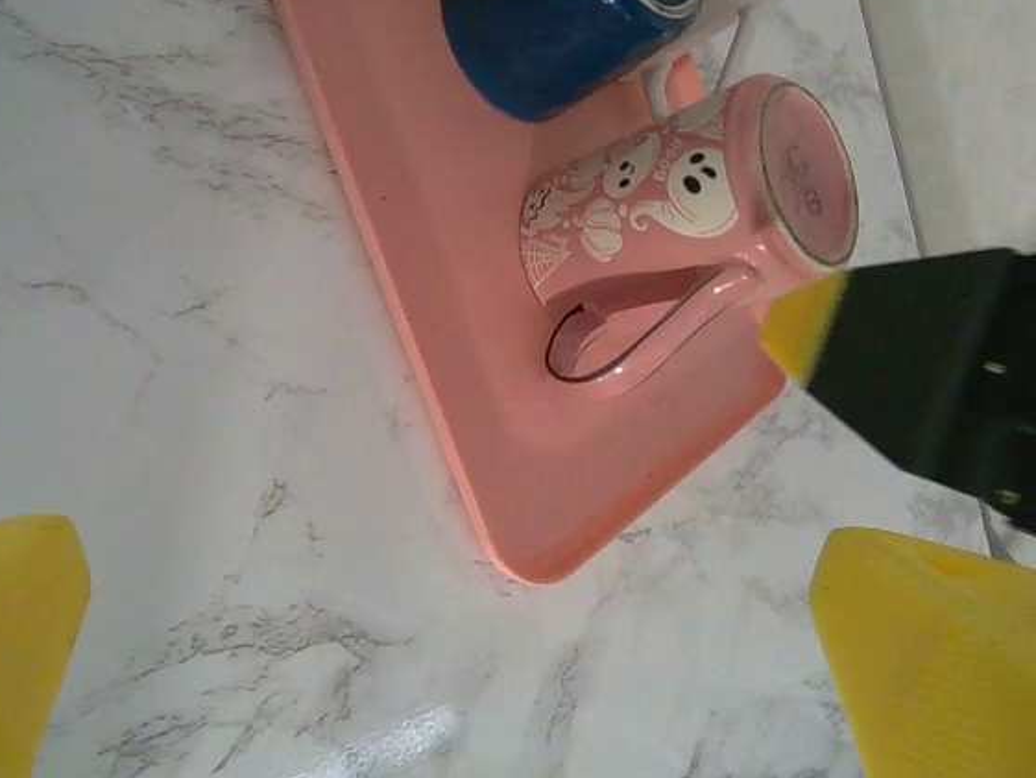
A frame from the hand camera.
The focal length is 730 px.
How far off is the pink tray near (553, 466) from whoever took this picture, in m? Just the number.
0.328
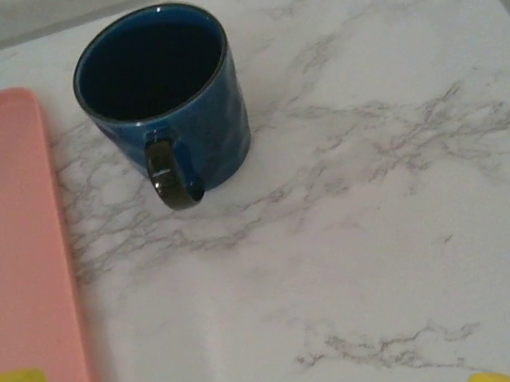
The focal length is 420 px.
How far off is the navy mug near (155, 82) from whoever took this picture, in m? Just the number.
0.283
